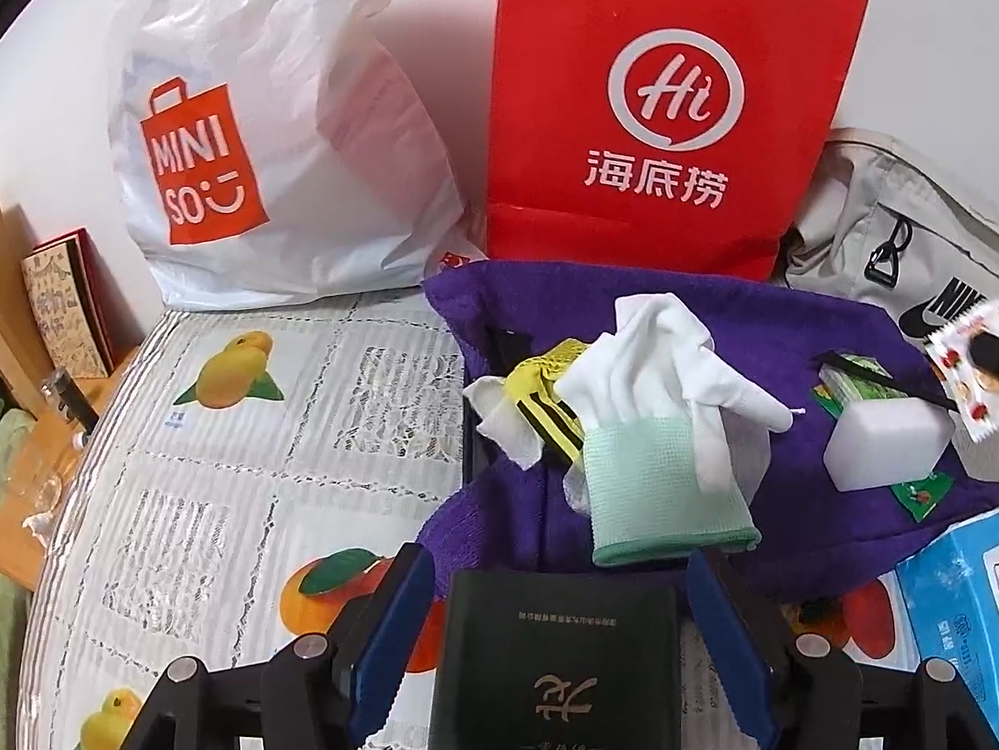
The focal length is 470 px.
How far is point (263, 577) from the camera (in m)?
0.183
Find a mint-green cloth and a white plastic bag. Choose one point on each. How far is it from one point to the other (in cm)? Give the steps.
Mint-green cloth: at (652, 509), depth ≈ 18.5 cm
White plastic bag: at (281, 162), depth ≈ 17.7 cm
Offset in the image plane ≈ 24.2 cm
Depth offset = 18.5 − 17.7 = 0.8 cm
Straight-line distance = √(offset in the image plane² + depth offset²) = √(24.2² + 0.8²) = 24.2 cm
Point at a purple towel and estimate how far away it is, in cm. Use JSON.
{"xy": [562, 304], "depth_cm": 29.2}
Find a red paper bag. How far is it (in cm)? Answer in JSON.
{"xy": [669, 71], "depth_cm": 21.6}
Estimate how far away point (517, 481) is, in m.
0.217
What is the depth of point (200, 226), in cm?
19.4
